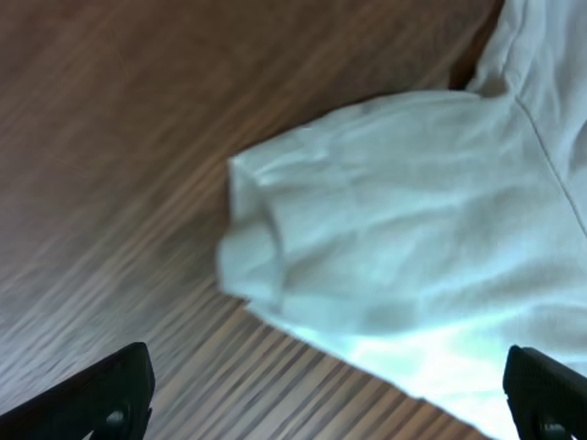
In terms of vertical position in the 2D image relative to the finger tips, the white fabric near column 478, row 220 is further up.
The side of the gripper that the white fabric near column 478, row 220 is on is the right.
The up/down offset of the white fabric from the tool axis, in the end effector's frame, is 1.6 centimetres up.
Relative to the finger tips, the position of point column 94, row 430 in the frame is lower.
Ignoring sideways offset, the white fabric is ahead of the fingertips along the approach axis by 4.8 centimetres.
